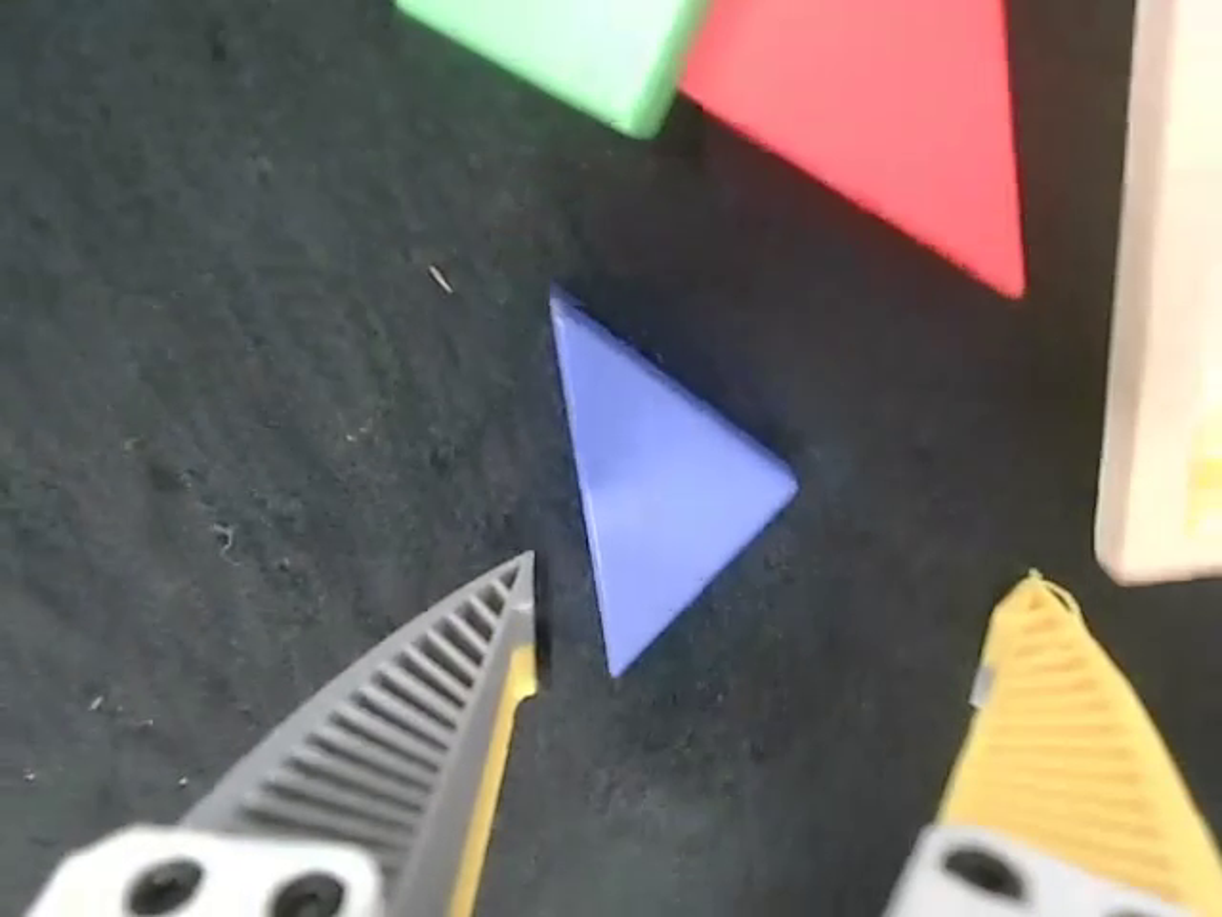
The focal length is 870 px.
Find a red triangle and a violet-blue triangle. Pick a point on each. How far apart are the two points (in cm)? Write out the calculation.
Red triangle: at (879, 106), depth ~ 11.4 cm
Violet-blue triangle: at (659, 480), depth ~ 13.4 cm
Difference in the image plane ~ 5.6 cm
Depth difference = 13.4 - 11.4 = 2.0 cm
Distance = sqrt(difference in the image plane**2 + depth difference**2) = sqrt(5.6**2 + 2.0**2) = 5.9 cm
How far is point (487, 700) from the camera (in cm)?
10.4
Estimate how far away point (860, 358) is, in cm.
13.7
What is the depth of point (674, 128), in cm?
12.2
